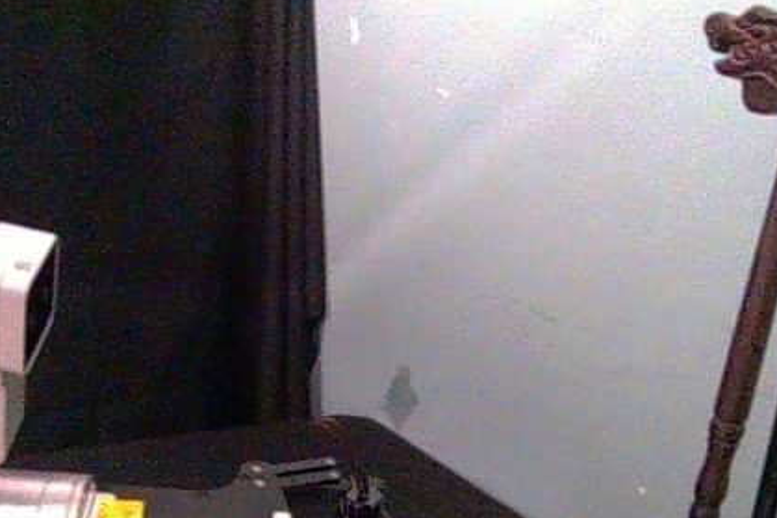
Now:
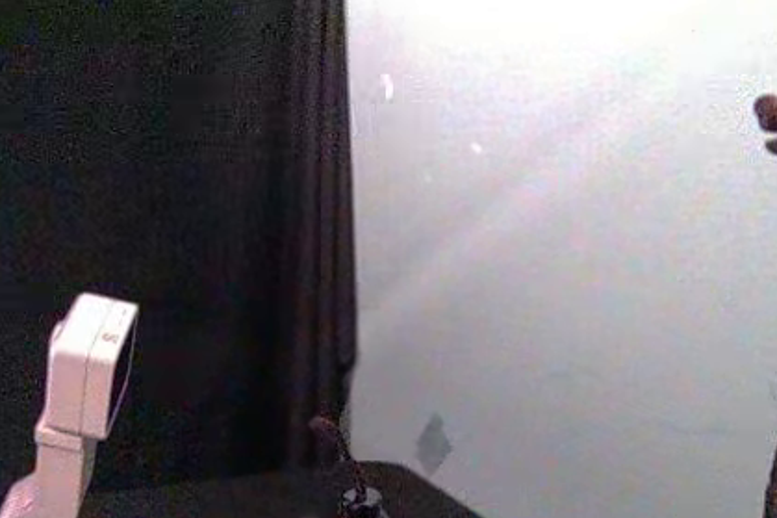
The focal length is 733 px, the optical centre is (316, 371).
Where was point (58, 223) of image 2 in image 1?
[15, 173]
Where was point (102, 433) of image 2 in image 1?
[21, 368]
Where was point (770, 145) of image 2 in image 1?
[718, 66]
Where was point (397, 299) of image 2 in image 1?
[365, 250]
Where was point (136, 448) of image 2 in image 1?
[105, 402]
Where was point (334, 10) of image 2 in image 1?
out of view
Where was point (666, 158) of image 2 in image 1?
[629, 96]
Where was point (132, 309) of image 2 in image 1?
[50, 238]
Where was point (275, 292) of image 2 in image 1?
[242, 245]
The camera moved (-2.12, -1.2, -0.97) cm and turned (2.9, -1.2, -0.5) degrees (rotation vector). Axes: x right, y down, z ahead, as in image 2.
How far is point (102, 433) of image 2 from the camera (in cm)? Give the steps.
Match in image 1: (21, 368)
Lens distortion: small
Without the rotation = (21, 368) rotated by (-2.9, 1.2, 0.5) degrees = (38, 403)
Disparity in x = 38 − 102 = -64 px
Pixels from centre = 38 − 316 = -278 px
Depth = (focal length × move right − pixels from centre × move ahead) ÷ disparity = (733 × (-2.12) − (-278) × (-0.97)) ÷ (-64) = (-1553.96 − 269.66) ÷ (-64) = -1823.62 ÷ (-64) = 28.5 cm
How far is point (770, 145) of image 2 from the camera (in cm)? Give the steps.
Match in image 1: (718, 66)
Lens distortion: small
Without the rotation = (718, 66) rotated by (-2.9, 1.2, 0.5) degrees = (733, 109)
Disparity in x = 733 − 770 = -37 px
Pixels from centre = 733 − 316 = 417 px
Depth = (focal length × move right − pixels from centre × move ahead) ÷ disparity = (733 × (-2.12) − 417 × (-0.97)) ÷ (-37) = (-1553.96 − (-404.49)) ÷ (-37) = -1149.47 ÷ (-37) = 31.1 cm
